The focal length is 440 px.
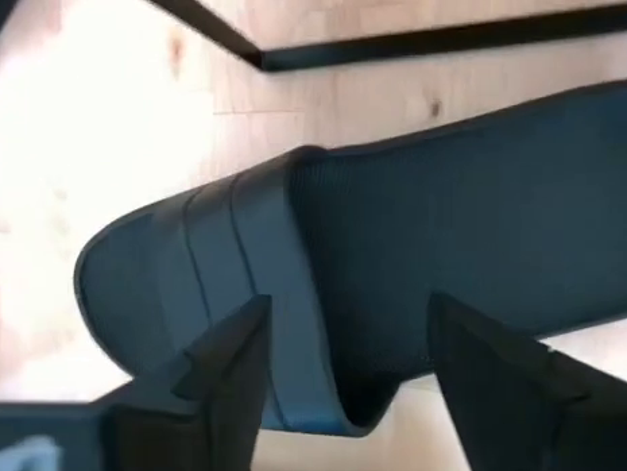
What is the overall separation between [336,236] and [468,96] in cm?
8.1

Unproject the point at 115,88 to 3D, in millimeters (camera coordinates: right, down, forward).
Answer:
(-107, -79, 231)

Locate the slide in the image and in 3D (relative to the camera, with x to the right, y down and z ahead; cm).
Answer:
(414,235), at (3.8, 0.0, 16.5)

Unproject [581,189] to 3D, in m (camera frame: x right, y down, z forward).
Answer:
(0.097, -0.017, 0.158)

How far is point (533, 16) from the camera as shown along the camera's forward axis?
169 millimetres

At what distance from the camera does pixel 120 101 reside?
0.23m

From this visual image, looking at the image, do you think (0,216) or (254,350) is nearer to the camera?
(254,350)

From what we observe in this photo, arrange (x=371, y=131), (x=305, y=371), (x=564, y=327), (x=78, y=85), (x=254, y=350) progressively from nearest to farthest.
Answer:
(x=254, y=350) → (x=305, y=371) → (x=564, y=327) → (x=371, y=131) → (x=78, y=85)

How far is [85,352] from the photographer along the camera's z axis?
0.851 feet

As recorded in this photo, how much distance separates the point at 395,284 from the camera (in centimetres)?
16.6

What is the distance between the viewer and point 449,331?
91 mm

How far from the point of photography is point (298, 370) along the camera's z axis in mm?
146

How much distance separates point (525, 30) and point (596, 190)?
68mm

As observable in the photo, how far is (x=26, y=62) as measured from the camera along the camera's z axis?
24.7cm

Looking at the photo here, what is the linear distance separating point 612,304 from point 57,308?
0.29 meters

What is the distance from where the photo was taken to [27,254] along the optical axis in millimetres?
264

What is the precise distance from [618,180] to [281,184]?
120 millimetres

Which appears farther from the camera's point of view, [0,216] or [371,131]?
[0,216]
